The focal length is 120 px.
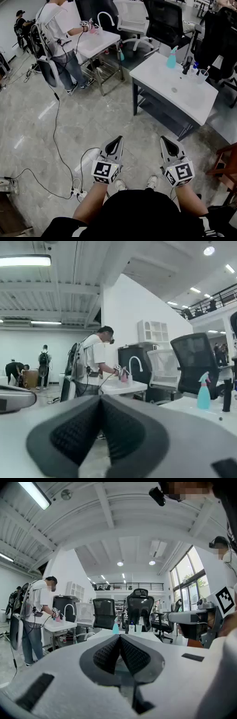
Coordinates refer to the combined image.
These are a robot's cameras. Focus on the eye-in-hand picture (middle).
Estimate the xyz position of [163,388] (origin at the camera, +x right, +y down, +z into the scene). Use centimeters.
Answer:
(60.1, 40.1, 156.9)

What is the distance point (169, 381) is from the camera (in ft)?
5.122

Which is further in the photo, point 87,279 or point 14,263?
point 87,279

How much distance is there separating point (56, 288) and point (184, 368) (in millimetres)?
2840

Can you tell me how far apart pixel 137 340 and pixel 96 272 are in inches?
82.60

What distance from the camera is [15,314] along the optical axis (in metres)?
3.095

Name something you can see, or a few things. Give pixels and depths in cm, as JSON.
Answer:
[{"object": "spray bottle", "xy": [203, 392], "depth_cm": 64.2}]

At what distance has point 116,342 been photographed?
2.214 metres

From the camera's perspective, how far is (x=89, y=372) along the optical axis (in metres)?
1.318

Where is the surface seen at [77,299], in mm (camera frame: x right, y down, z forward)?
(-1197, -1752, 3011)

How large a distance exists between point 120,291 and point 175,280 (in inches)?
170.79

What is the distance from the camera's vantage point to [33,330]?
3.931 meters

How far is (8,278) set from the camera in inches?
59.60

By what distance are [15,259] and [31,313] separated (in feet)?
9.550

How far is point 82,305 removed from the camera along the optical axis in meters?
3.453

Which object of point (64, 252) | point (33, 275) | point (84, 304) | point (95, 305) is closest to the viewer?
point (64, 252)

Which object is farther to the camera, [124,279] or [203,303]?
[203,303]

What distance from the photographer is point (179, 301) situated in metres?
6.206
